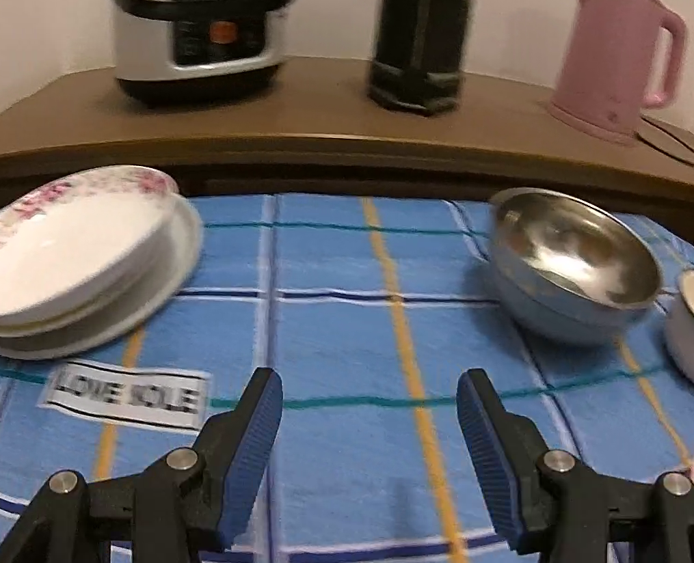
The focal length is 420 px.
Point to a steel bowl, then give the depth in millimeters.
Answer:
(575, 264), 279 millimeters

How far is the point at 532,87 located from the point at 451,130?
410 millimetres

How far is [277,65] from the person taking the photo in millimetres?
430

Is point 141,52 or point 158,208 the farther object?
point 141,52

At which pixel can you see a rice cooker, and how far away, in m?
(202,18), 0.328 m

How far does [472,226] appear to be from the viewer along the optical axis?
0.341m

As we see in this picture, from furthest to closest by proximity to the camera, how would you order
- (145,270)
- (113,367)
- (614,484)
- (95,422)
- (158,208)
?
(158,208) > (145,270) > (113,367) > (95,422) > (614,484)

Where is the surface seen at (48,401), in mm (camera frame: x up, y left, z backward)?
(-66, 162, -179)

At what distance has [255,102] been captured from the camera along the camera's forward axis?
0.420 metres

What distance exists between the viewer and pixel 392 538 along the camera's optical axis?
0.154 meters

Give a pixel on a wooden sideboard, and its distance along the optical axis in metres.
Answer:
[295,127], 0.366 metres

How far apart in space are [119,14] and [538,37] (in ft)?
2.321

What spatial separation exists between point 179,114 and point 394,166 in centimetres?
22.7

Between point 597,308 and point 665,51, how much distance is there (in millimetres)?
896

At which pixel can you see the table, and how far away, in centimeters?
[336,291], 26.7 centimeters

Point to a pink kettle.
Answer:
[616, 52]

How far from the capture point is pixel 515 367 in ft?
0.763

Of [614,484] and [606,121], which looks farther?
[606,121]

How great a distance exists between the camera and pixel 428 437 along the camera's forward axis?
0.636ft

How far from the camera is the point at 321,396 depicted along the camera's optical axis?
20.7cm

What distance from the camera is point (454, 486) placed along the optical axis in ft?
0.570

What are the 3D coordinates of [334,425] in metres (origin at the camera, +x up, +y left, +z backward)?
(-0.070, 0.007, -0.195)
